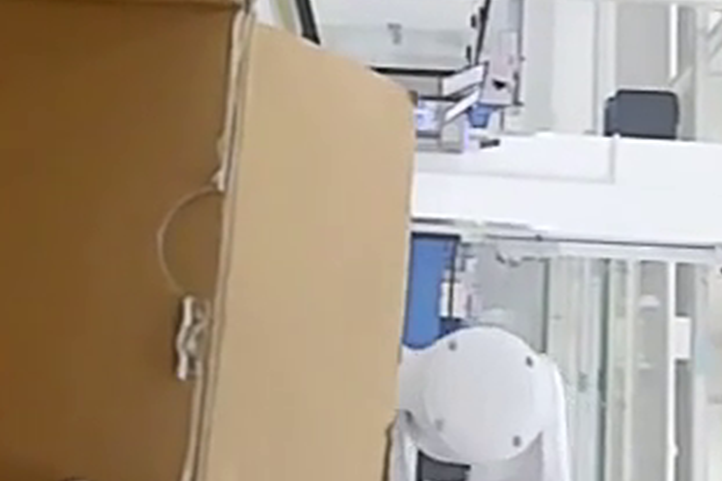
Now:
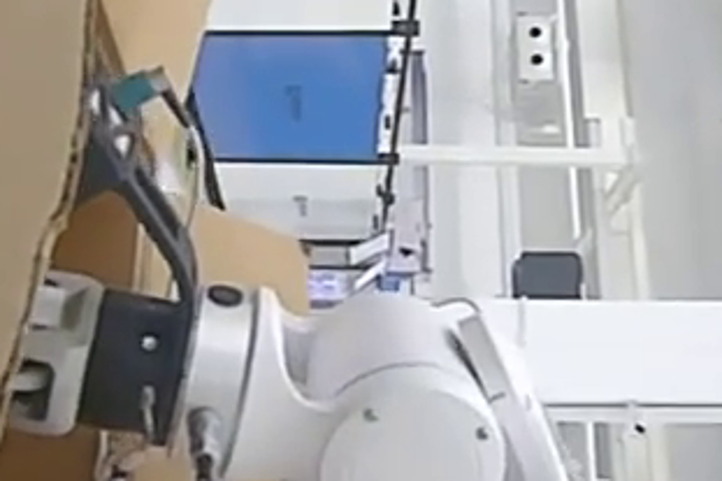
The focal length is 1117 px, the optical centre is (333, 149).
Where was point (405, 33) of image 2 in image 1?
out of view
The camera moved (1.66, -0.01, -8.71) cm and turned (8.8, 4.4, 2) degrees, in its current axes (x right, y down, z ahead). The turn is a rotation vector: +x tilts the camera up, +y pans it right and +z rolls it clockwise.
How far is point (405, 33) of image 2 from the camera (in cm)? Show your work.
In image 1: out of view, so can't triangulate
Depth by eye ≈ 432.4 cm
